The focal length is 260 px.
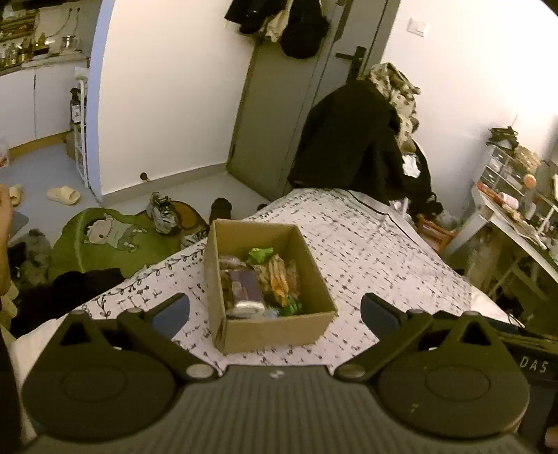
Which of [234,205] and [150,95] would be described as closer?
[150,95]

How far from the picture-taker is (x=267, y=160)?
1531mm

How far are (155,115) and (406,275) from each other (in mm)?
1269

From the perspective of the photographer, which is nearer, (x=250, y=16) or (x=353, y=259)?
(x=353, y=259)

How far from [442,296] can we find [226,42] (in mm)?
1501

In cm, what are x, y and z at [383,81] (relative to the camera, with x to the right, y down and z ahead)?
(36.7, -52.0, 72.6)

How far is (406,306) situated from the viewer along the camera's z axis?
0.485 metres

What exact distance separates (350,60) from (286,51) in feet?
1.085

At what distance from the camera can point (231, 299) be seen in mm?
355

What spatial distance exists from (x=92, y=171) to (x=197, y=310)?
1.174 metres

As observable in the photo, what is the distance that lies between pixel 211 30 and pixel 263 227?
1211 mm

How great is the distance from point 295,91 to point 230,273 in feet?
3.964

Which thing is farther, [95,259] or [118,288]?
[95,259]

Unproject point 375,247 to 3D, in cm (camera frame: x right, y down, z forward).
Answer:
(24.6, 3.6, 61.2)

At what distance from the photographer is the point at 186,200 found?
1.378 metres

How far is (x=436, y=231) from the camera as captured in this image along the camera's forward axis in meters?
0.688

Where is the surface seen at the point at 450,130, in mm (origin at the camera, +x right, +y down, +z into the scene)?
(740, -435, 863)

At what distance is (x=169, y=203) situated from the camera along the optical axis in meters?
1.116

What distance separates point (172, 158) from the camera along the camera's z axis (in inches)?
53.32

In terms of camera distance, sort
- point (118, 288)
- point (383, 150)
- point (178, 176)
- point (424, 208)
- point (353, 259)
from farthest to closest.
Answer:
1. point (178, 176)
2. point (424, 208)
3. point (383, 150)
4. point (353, 259)
5. point (118, 288)

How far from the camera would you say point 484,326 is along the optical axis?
0.216 feet

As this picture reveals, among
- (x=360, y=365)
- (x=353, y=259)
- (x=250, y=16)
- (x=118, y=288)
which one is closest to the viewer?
(x=360, y=365)

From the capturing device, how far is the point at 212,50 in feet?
3.615
